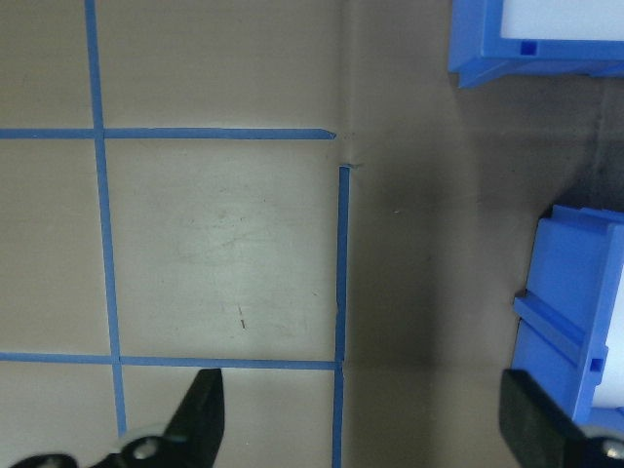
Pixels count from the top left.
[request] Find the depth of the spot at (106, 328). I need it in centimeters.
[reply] 48.2 cm.
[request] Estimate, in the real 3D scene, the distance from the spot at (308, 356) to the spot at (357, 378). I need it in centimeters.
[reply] 5.8 cm.
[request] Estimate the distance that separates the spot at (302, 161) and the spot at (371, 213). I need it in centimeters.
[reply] 8.5 cm.
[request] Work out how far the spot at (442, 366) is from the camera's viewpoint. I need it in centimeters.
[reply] 47.5 cm.
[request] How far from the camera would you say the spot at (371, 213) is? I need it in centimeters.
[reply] 44.8 cm.
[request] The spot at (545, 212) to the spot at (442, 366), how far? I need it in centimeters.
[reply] 18.8 cm.
